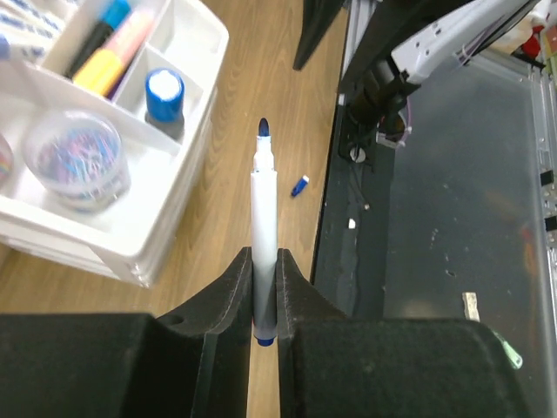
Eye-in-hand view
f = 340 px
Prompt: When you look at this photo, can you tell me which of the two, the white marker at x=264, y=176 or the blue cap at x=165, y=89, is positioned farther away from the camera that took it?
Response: The blue cap

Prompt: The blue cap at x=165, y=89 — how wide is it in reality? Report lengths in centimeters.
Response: 2.6 centimeters

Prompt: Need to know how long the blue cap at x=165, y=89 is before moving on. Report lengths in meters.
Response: 0.039 meters

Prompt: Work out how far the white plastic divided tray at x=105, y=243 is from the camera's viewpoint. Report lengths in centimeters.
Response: 23.0 centimeters

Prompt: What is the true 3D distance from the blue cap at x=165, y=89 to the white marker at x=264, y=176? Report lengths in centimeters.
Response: 16.7 centimeters

